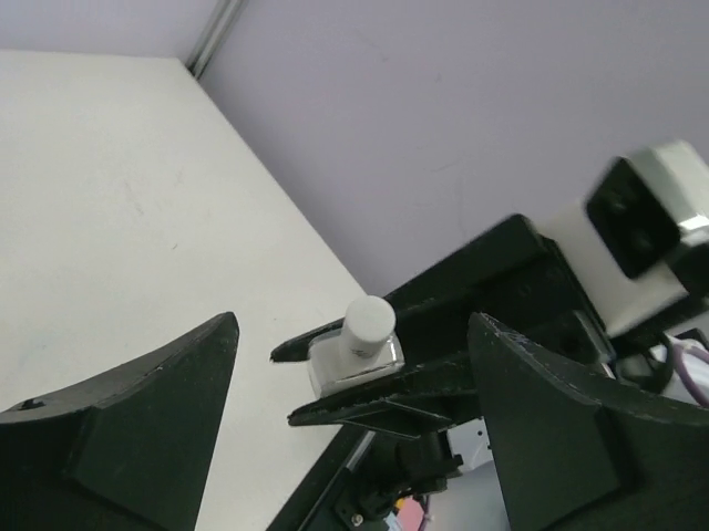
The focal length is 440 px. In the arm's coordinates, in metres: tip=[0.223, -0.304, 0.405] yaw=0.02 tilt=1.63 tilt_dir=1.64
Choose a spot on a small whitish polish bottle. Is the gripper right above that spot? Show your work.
Small whitish polish bottle: pixel (360, 353)
Spot straight below the gripper: (331, 337)
Offset right in the image: about 0.006 m
Offset up in the image: about -0.010 m
Image right, in the arm's axes = (cos(yaw), sin(yaw)) = (cos(0.02), sin(0.02)) = (1.000, 0.020)
Image up, in the arm's axes = (-sin(yaw), cos(yaw)) = (-0.020, 1.000)
Move = offset right * image right + offset up * image up = 0.006 * (1.000, 0.020) + (-0.010) * (-0.020, 1.000) = (0.006, -0.010) m
Target = tip + move = (0.223, -0.304) + (0.006, -0.010) = (0.229, -0.314) m
Distance to move = sqrt(0.006^2 + (-0.010)^2) = 0.012 m
Lined up (within 0.02 m)? 0.012 < 0.02, so yes
